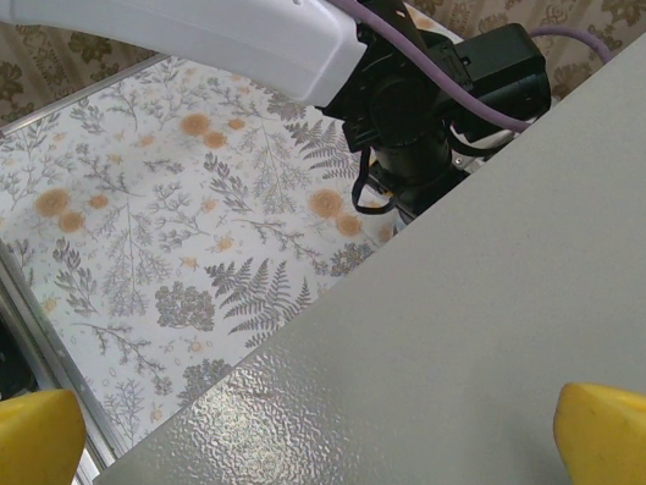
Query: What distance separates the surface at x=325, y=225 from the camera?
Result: ~22.2 inches
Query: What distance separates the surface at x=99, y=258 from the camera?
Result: ~20.8 inches
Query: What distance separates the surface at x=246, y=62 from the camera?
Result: ~9.6 inches
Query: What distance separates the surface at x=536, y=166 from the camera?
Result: ~6.5 inches
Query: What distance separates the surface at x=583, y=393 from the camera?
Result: ~3.4 inches
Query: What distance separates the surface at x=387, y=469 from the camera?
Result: ~4.5 inches
